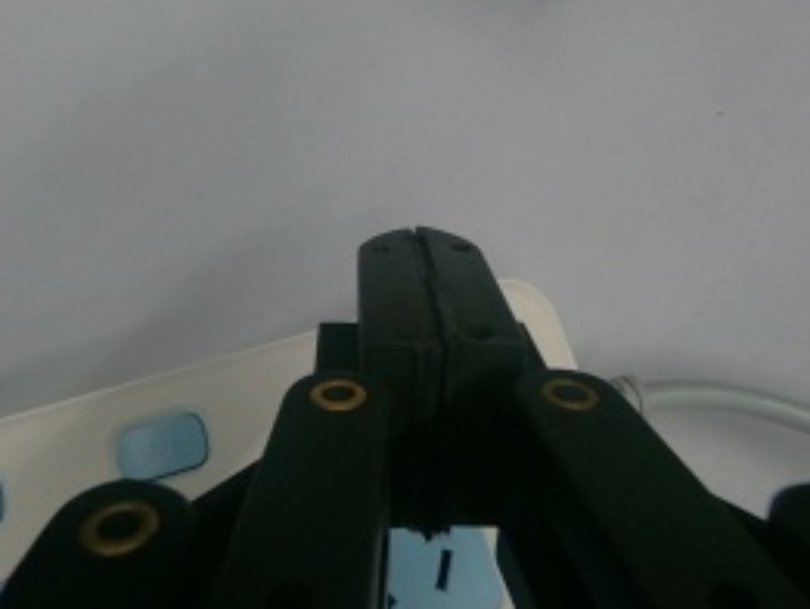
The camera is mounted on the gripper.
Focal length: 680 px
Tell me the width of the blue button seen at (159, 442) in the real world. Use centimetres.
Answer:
1.1 centimetres
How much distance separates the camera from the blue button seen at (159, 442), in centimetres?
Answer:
About 13.9 centimetres.
